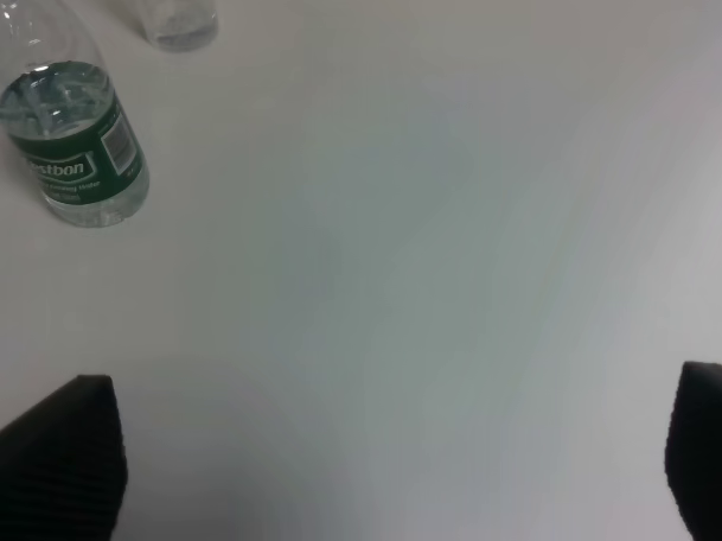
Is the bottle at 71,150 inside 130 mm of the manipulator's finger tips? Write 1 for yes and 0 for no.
0
